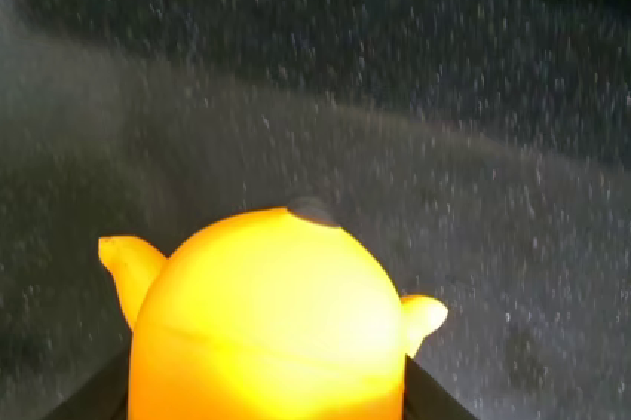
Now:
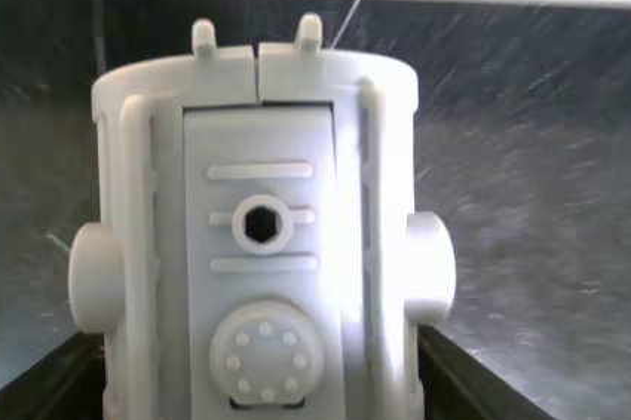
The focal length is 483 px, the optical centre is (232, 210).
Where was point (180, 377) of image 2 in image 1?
moved
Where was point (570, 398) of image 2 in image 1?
out of view
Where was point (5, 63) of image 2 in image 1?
[599, 73]
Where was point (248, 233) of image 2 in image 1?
out of view
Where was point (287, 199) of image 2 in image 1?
out of view
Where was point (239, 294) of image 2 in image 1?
out of view
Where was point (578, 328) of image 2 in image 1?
out of view
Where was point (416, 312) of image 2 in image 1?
moved
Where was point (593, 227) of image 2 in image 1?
out of view
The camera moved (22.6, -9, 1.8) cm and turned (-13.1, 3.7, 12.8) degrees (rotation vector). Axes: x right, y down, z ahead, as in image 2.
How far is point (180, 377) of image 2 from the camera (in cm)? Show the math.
Match in image 1: it moved, so can't triangulate
Depth by eye ~ 6.8 cm
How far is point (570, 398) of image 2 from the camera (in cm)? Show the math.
Match in image 1: out of view, so can't triangulate
Depth by eye ~ 18.5 cm
